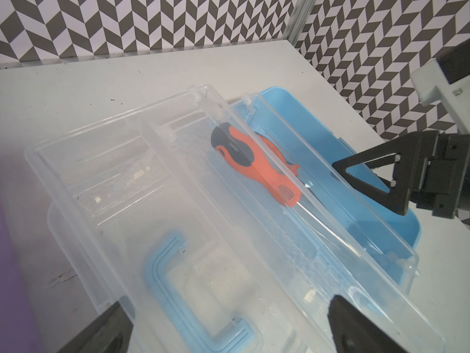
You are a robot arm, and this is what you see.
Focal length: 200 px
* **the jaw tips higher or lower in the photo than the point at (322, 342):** higher
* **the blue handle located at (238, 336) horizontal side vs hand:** right
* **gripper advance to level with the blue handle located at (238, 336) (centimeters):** 5
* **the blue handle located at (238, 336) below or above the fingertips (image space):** below
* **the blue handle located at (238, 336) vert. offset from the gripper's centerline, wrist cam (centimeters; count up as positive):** -14
